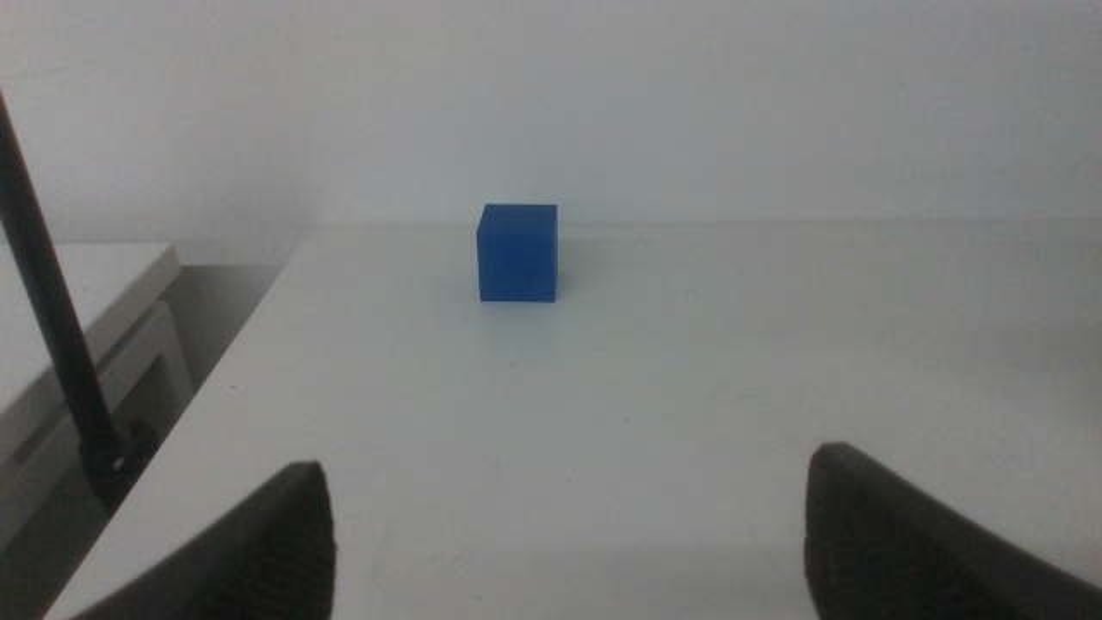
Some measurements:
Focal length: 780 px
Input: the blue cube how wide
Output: 5.2 centimetres
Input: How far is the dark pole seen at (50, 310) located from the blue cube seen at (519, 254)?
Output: 26.4 centimetres
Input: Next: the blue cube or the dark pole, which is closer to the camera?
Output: the dark pole
